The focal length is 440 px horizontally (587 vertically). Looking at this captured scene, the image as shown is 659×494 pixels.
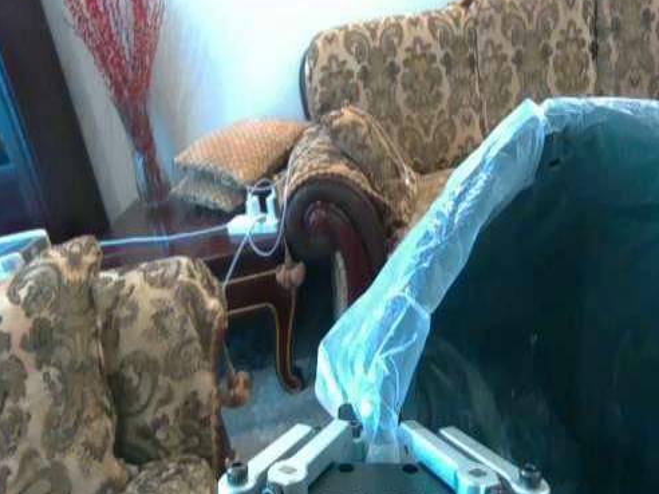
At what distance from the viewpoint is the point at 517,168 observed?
191 millimetres

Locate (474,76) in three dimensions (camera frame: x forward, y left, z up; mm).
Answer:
(1842, -623, 543)

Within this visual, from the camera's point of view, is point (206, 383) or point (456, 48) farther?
point (456, 48)

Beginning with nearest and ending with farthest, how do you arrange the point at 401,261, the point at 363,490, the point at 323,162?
the point at 363,490 < the point at 401,261 < the point at 323,162

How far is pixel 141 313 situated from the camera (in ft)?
2.950

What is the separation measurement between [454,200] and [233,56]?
207.2 centimetres

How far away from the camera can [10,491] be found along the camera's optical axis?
75.2 centimetres

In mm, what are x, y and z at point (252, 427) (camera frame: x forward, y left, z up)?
(1550, 272, -486)

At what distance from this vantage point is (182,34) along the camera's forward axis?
2.053 m

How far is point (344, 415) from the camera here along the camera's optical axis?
0.537 ft

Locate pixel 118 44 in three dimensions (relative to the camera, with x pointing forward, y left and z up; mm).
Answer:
(1946, 913, 659)

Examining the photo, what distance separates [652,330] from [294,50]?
2.008 metres

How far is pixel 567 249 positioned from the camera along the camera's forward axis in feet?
0.817

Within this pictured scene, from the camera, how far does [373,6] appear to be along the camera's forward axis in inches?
80.10

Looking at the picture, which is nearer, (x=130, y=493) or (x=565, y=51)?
(x=130, y=493)

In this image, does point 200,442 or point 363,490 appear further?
point 200,442

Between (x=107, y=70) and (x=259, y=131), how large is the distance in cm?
68.0

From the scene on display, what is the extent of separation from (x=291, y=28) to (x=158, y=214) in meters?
0.875

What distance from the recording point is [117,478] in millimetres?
804

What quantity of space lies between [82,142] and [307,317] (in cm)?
138.2

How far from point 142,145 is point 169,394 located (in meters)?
1.349

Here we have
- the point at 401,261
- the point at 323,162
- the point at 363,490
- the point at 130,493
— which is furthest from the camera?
the point at 323,162

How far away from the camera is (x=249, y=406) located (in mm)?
1611
